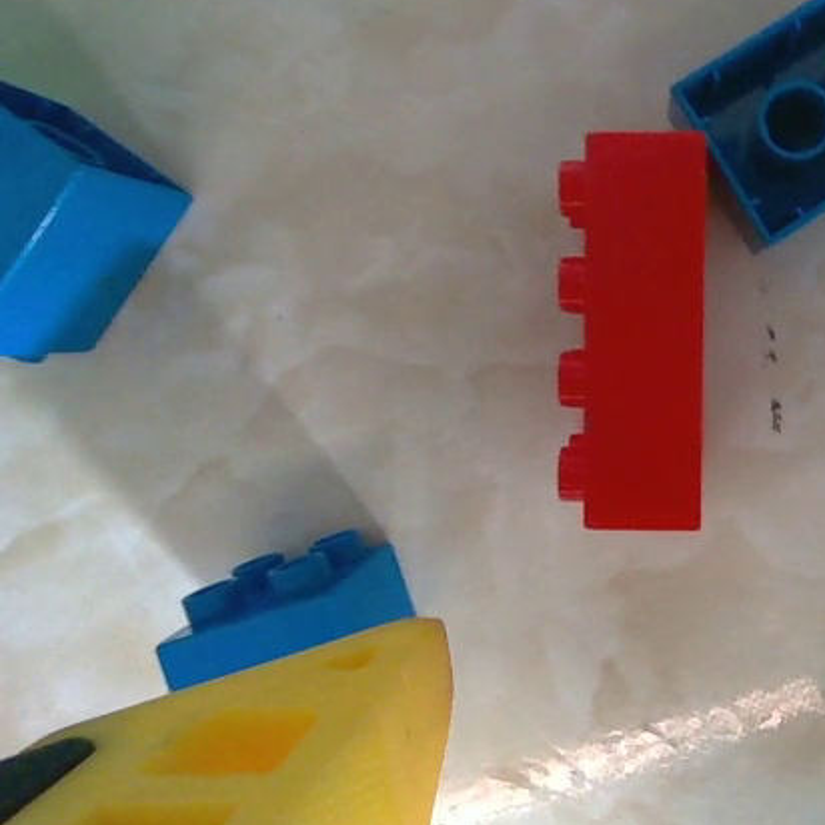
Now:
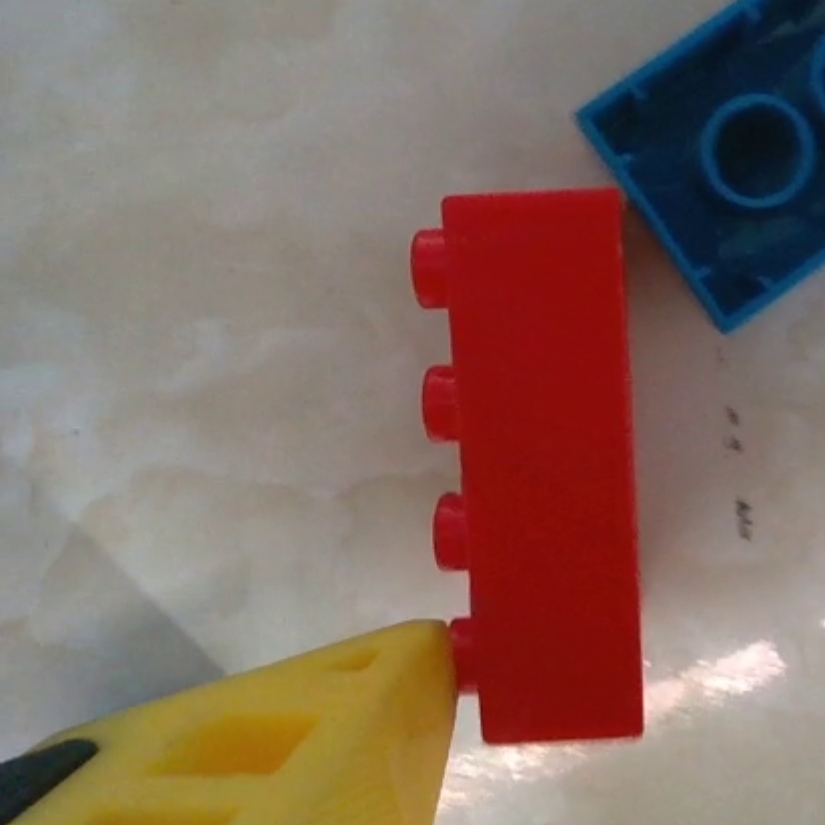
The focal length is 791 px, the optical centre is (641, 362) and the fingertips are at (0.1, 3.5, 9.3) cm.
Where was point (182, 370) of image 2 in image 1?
[362, 274]
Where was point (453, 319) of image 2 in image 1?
[587, 222]
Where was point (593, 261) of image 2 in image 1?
[682, 177]
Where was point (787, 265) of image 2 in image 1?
[815, 199]
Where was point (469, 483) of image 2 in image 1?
[590, 342]
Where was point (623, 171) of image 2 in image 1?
[702, 130]
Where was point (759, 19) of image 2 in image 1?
[802, 30]
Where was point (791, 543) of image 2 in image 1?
[813, 438]
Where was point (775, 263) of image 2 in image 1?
[806, 199]
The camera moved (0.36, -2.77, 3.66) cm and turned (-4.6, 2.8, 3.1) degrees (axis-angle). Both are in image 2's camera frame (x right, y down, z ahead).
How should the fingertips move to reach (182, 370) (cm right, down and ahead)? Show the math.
Same point in image 1: (362, 274)
Lens distortion: small
Corrected for the turn = (362, 274) rotated by (4.6, -2.8, -3.1) degrees = (308, 224)
Disparity in y = 224 - 370 = -146 px
Pixels from centre = 224 - 362 = -138 px
Depth = (focal length · move down - pixels from centre · move ahead) / disparity = (791 · (-2.77) - (-138) · 3.66) / (-146) = (-2191.07 - (-505.08)) / (-146) = -1685.99 / (-146) = 11.5 cm
Right of the camera = (x - centre x) · depth / focal length = (182 - 641) · 11.5 / 791 = -6.7 cm
Down from the camera = (y - centre y) · depth / focal length = (370 - 362) · 11.5 / 791 = 0.1 cm
Offset = (right, down, depth) - fingertips = (-6.7, 0.1, 11.5) - (0.1, 3.5, 9.3) = (-6.8, -3.4, 2.2) cm
Between the fingers? no
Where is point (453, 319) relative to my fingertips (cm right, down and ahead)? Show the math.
Same point in image 1: (587, 222)
Lens distortion: small
Corrected for the turn = (587, 222) rotated by (4.6, -2.8, -3.1) degrees = (537, 159)
Disparity in y = 159 - 319 = -160 px
Pixels from centre = 159 - 362 = -203 px
Depth = (focal length · move down - pixels from centre · move ahead) / disparity = (791 · (-2.77) - (-203) · 3.66) / (-160) = (-2191.07 - (-742.98)) / (-160) = -1448.09 / (-160) = 9.1 cm
Right of the camera = (x - centre x) · depth / focal length = (453 - 641) · 9.1 / 791 = -2.2 cm
Down from the camera = (y - centre y) · depth / focal length = (319 - 362) · 9.1 / 791 = -0.5 cm
Offset = (right, down, depth) - fingertips = (-2.2, -0.5, 9.1) - (0.1, 3.5, 9.3) = (-2.3, -4.0, -0.2) cm
Between the fingers? no
